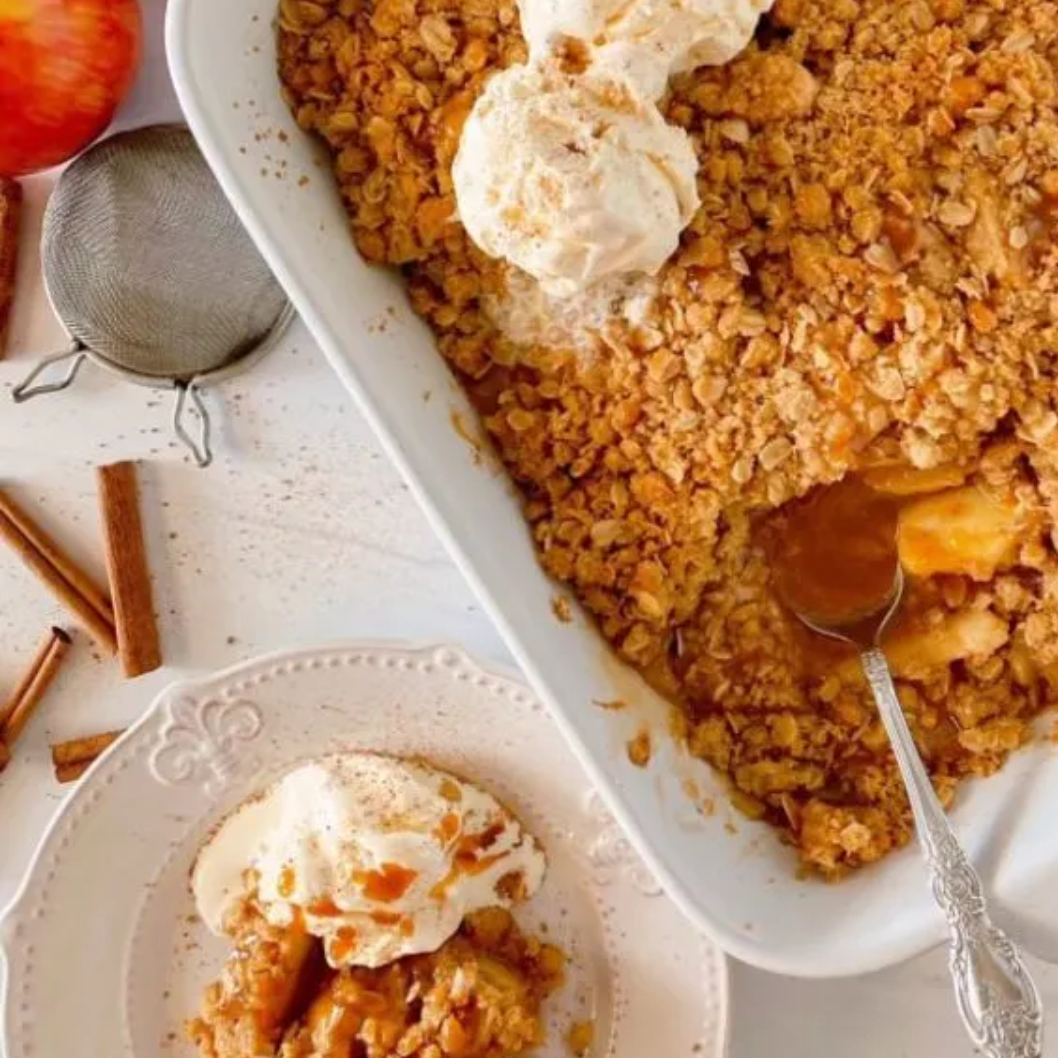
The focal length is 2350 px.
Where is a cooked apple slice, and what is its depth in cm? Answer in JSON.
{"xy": [957, 533], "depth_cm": 68.8}
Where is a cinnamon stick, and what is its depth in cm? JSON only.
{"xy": [128, 571], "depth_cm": 76.9}
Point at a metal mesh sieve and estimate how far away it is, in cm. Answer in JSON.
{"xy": [154, 269], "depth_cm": 77.3}
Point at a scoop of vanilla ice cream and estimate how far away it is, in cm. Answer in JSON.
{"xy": [368, 856], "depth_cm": 74.4}
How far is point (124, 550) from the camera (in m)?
0.770
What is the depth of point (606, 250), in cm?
64.8
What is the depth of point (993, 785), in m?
0.698
